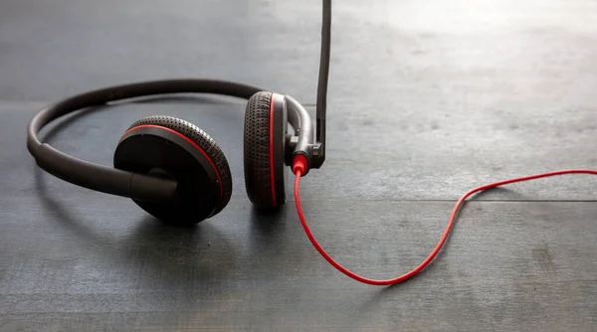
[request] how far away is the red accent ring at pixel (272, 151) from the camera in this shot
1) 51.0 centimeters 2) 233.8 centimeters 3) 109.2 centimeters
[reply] 1
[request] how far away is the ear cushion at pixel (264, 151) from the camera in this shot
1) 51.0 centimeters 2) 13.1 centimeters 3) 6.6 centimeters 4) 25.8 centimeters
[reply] 1
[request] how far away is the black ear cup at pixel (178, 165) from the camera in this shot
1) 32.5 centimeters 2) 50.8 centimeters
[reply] 2
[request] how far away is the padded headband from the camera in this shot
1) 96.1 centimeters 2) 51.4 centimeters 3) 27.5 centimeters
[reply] 2
